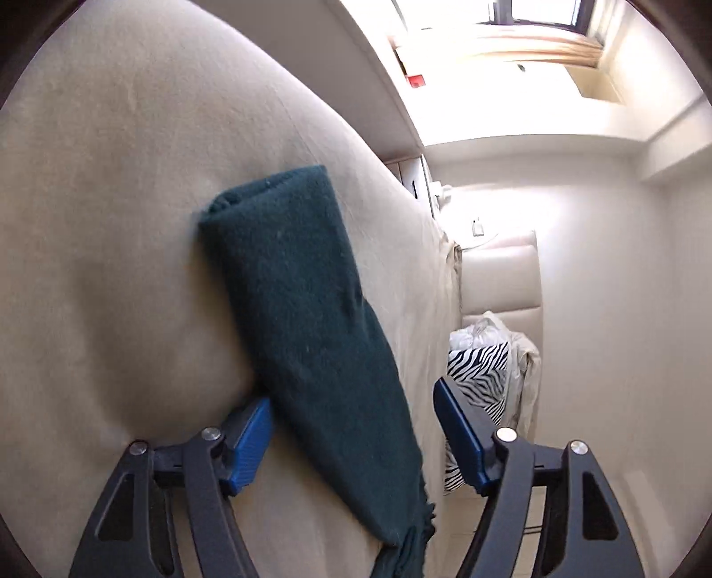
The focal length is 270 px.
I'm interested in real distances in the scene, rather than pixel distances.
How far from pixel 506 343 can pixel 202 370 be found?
1.065 metres

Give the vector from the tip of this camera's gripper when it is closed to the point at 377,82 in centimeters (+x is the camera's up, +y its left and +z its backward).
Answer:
(101.0, -9.3, -75.5)

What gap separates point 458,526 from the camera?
1.728m

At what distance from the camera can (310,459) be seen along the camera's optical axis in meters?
0.121

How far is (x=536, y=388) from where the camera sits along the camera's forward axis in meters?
0.952

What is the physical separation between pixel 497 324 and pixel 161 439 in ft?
4.372

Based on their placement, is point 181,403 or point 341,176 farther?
point 341,176

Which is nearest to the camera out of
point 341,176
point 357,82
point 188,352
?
point 188,352

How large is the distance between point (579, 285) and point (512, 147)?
118.7 cm

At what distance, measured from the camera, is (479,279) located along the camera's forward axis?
5.715 feet

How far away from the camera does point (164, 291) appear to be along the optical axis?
0.208ft

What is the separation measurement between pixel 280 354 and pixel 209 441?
0.042 m

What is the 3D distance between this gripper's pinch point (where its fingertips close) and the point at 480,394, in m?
0.916

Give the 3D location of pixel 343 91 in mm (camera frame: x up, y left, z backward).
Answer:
(968, 56, -943)

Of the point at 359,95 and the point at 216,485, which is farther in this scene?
the point at 359,95

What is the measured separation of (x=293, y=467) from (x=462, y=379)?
882 mm

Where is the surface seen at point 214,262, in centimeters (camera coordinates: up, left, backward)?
(1.4, 4.6, -7.9)

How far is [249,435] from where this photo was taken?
0.247 feet

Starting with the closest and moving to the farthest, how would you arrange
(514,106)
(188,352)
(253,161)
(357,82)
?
(188,352) → (253,161) → (357,82) → (514,106)

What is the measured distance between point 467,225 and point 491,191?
37.0 centimetres

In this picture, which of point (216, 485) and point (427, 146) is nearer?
point (216, 485)

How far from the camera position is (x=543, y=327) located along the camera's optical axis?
1699mm

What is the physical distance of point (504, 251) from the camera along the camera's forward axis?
170.9 cm

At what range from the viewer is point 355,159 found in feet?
0.602

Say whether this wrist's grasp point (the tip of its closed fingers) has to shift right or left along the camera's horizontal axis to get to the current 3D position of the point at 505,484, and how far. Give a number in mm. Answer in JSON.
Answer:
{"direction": "right", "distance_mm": 38}

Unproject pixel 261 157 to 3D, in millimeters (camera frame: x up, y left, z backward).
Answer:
(64, 41, -99)

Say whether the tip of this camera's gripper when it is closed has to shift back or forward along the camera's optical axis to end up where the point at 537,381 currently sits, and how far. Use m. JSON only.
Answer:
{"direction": "forward", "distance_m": 0.834}
